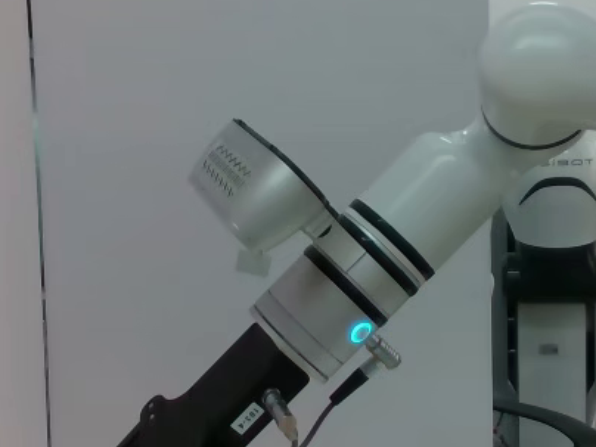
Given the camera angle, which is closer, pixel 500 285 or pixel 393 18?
pixel 393 18

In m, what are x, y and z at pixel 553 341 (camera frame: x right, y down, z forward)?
(0.706, 0.328, 2.511)

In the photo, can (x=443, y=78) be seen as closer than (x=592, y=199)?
Yes

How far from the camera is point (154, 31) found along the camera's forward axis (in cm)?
80.2

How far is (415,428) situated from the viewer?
0.784 metres

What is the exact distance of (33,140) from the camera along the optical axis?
82.0 cm

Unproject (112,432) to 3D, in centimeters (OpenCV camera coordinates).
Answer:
(-17.2, 19.5, 82.6)

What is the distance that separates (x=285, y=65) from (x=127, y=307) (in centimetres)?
26.1

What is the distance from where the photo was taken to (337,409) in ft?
2.593

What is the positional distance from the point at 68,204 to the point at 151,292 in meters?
0.112

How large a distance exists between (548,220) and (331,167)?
5.504 ft

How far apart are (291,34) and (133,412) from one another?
0.370 meters

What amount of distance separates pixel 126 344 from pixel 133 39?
0.906 feet

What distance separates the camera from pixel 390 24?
77.5cm

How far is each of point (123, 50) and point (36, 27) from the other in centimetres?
8.3

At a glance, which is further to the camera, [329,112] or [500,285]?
[500,285]

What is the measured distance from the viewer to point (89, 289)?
823 millimetres

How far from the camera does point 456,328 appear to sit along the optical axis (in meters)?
0.777

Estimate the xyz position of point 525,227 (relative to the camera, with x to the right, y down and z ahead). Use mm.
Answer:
(596, 13, 2389)

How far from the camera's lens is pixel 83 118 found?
0.814m

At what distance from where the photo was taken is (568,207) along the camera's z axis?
7.612 feet
